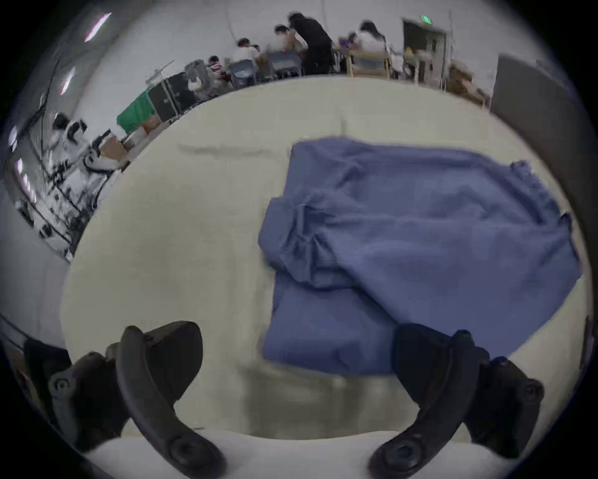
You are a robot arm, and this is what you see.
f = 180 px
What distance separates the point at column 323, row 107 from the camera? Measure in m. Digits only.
0.300
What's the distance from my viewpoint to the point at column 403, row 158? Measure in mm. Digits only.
169
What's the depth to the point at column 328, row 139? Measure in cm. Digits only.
20.5
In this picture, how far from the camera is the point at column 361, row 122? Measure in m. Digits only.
0.246
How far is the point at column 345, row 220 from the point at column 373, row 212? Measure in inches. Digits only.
1.2
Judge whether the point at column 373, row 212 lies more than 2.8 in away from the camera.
yep
